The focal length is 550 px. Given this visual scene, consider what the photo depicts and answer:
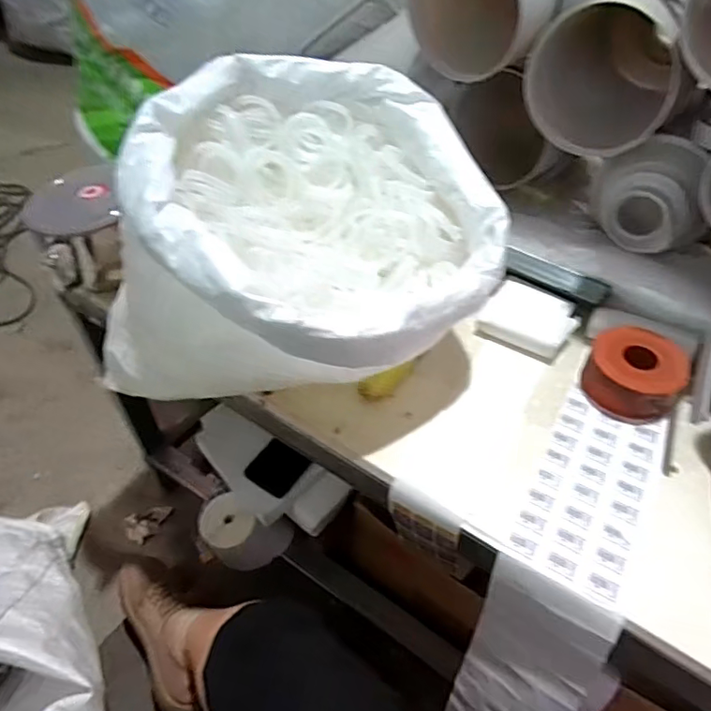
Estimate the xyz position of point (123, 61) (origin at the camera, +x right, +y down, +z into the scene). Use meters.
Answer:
(-0.370, -0.468, 0.871)

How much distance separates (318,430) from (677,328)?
17.49 inches

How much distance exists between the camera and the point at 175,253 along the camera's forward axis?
0.47 m

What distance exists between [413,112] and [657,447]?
0.44 meters

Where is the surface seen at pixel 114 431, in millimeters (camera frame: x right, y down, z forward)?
(-565, 178, 1283)

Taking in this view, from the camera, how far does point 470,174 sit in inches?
22.36

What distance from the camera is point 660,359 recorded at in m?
0.60

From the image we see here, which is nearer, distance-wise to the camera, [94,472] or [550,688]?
[550,688]

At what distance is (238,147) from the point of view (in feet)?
1.94

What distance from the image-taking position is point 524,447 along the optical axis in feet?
1.85

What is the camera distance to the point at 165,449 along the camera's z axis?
43.16 inches

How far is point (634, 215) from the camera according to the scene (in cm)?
82.4

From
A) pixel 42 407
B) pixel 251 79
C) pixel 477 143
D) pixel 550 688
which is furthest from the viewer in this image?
pixel 42 407

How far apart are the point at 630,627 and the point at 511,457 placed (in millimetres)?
174

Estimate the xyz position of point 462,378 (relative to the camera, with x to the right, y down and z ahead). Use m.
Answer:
(0.123, 0.027, 0.630)

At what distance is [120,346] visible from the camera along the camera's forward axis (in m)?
0.62

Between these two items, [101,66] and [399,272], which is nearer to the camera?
[399,272]

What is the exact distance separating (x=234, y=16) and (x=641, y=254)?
2.066 ft

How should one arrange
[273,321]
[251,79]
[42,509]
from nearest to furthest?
[273,321] → [251,79] → [42,509]

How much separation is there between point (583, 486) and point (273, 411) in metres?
0.33

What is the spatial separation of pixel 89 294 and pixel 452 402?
494mm

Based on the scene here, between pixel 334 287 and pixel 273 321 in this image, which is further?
pixel 334 287

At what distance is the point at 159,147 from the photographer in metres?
0.52
